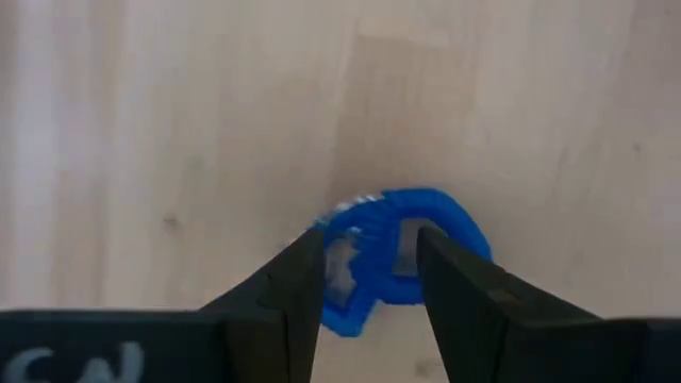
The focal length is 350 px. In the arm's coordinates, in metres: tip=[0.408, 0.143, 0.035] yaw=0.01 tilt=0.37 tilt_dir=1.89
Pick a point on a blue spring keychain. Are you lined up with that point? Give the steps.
Blue spring keychain: pixel (393, 246)
Going straight down, the gripper lands at: (374, 241)
Error right in the image ≈ 0.007 m
Error up in the image ≈ -0.002 m
Image right, in the arm's axes = (cos(yaw), sin(yaw)) = (cos(0.01), sin(0.01)) = (1.000, 0.010)
Image up, in the arm's axes = (-sin(yaw), cos(yaw)) = (-0.010, 1.000)
Move = error right · image right + error up · image up = 0.007 · (1.000, 0.010) + (-0.002) · (-0.010, 1.000) = (0.007, -0.002) m
Goal = tip + move = (0.408, 0.143) + (0.007, -0.002) = (0.415, 0.141) m
Distance to move = √(0.007² + (-0.002)²) = 0.007 m
Lined up (within 0.02 m)? 0.007 < 0.02, so yes
